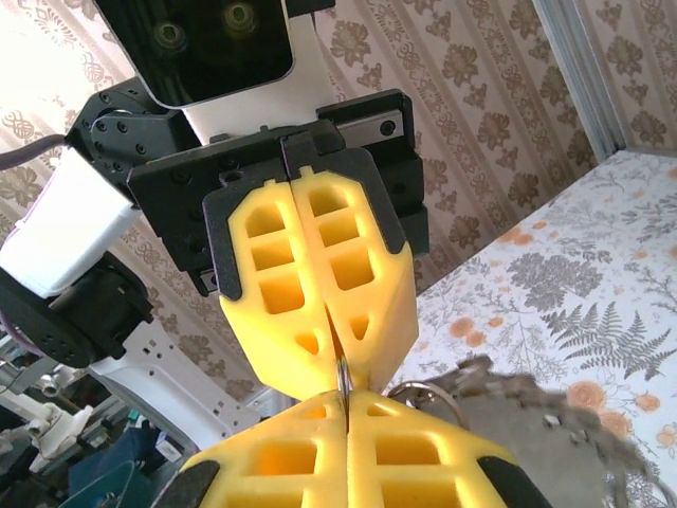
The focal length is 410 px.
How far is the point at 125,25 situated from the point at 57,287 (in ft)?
1.089

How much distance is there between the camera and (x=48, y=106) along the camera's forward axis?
24.58 inches

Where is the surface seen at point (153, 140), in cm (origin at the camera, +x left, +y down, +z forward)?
(10.0, -6.0, 21.8)

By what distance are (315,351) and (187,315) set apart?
29.13 inches

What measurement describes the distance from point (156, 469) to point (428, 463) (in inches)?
34.57

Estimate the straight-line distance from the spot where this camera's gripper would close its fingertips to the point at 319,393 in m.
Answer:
0.009

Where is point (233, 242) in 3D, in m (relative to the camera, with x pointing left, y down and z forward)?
(0.029, -0.003, 0.111)

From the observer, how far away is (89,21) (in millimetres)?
597

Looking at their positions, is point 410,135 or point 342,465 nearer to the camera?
point 342,465

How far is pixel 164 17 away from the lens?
0.324ft

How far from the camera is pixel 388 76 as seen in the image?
69.9 cm

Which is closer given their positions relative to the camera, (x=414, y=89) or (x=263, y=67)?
(x=263, y=67)

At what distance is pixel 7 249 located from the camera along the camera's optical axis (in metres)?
0.342

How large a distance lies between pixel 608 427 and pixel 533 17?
2.149 feet

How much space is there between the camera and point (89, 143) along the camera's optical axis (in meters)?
0.243

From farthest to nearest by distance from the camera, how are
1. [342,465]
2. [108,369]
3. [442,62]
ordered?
1. [442,62]
2. [108,369]
3. [342,465]

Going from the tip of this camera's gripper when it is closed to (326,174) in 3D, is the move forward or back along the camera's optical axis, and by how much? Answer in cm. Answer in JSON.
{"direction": "forward", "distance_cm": 2.7}

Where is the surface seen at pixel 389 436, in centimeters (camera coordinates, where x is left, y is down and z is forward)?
(-0.8, 3.1, 7.1)

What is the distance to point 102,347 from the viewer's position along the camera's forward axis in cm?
39.0

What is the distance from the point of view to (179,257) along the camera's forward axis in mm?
154

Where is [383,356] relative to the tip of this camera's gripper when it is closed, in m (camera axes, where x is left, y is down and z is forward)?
(-0.009, -0.011, 0.006)

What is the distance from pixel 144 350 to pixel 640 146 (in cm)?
86.3

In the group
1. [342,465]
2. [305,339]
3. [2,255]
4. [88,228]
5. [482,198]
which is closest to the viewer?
[342,465]

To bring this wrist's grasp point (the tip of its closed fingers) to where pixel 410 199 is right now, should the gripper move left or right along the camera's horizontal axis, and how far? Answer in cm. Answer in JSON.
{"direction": "right", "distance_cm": 2.6}

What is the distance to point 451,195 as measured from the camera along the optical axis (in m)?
0.792

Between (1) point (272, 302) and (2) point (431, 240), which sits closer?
(1) point (272, 302)

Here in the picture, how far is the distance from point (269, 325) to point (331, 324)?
0.049 feet
